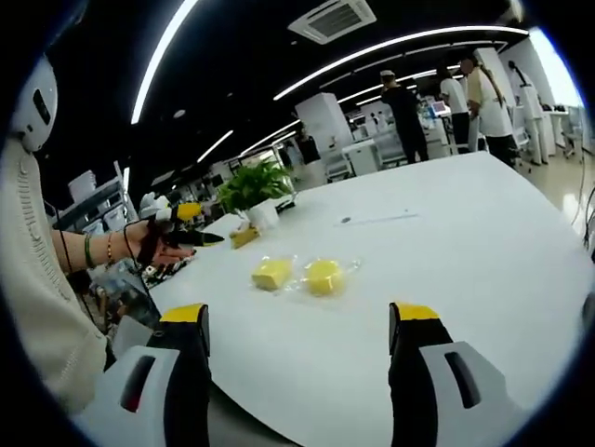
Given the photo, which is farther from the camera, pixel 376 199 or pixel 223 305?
pixel 376 199

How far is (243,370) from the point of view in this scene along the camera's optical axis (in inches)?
10.19

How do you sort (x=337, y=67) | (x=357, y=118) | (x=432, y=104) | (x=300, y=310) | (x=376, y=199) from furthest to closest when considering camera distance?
(x=357, y=118), (x=337, y=67), (x=432, y=104), (x=376, y=199), (x=300, y=310)

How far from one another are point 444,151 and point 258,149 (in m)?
4.751

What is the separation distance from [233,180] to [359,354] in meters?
0.844

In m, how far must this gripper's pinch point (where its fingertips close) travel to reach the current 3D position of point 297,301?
0.289

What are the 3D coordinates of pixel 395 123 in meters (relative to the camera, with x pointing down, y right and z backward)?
(-1.398, 1.403, -2.353)

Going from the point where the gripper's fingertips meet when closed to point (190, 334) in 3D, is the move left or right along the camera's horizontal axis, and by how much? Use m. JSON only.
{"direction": "left", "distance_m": 0.061}

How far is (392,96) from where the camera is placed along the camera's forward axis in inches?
82.33

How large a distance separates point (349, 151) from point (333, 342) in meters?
3.266

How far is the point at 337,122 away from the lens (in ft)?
17.061

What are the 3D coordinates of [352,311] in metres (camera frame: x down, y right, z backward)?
(0.159, 0.094, -0.305)

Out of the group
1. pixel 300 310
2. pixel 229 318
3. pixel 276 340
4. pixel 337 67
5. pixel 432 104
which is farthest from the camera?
pixel 337 67

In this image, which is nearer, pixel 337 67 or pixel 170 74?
pixel 170 74

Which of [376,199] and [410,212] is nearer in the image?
[410,212]

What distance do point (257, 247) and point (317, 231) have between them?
0.863 feet

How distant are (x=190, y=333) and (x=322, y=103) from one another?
20.055 ft

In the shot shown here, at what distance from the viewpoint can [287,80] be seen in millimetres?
3549

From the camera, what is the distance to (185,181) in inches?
207.08

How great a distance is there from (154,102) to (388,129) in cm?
384.9

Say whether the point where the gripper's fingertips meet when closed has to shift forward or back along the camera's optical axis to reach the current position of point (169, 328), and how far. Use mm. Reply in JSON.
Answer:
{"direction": "back", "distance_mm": 57}

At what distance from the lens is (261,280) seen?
0.479 meters

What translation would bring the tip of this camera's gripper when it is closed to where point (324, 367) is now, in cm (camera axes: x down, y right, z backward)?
(15.7, 2.6, -9.6)

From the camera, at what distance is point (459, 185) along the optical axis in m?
0.497

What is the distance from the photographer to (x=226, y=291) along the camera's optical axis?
1.767 ft

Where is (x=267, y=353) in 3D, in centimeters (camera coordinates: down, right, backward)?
(23.4, -5.5, -28.4)

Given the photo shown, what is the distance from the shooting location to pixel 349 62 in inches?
141.95
